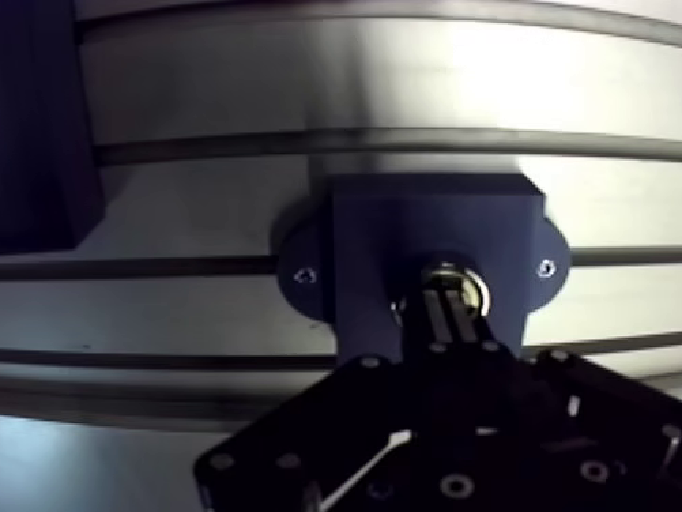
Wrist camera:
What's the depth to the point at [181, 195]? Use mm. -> Approximately 196 millimeters.
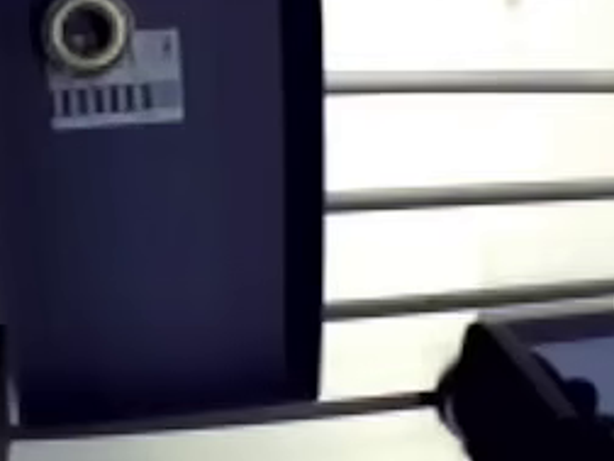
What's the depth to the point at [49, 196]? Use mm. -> Approximately 354 millimeters.
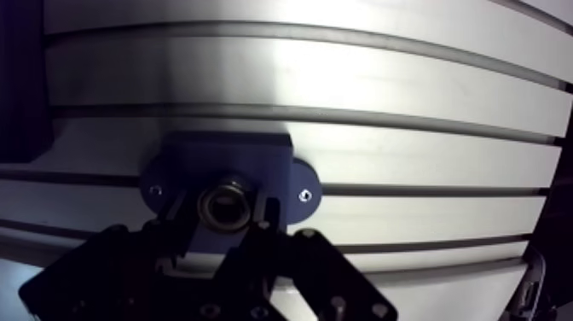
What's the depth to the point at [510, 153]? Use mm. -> Approximately 217 millimeters.
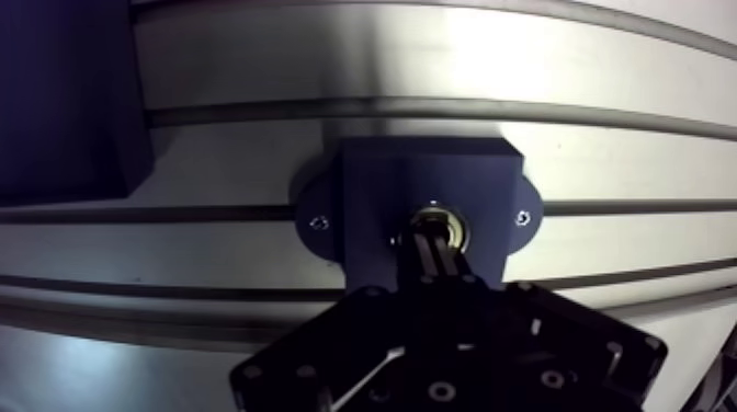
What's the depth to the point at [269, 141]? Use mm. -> Approximately 184 millimeters.
